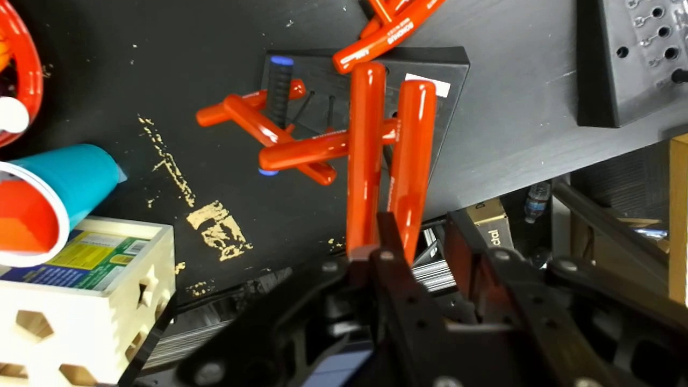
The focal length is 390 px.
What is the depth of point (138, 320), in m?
0.410
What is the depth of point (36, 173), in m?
0.338
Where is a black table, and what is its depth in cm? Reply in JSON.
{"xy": [188, 64], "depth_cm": 41.2}
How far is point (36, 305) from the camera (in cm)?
34.7
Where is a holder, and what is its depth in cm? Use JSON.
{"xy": [341, 94], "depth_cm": 40.8}
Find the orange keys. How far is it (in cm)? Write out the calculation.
Position in the image: (413, 150)
Opposite edges: (391, 168), (428, 173)
Apparent size = √((428 − 391)² + (173 − 168)²) = 37 px
Real size ≈ 1.8 cm
Distance from the camera = focal length × real size ÷ apparent size = 390 × 1.8 ÷ 37 = 19.0 cm
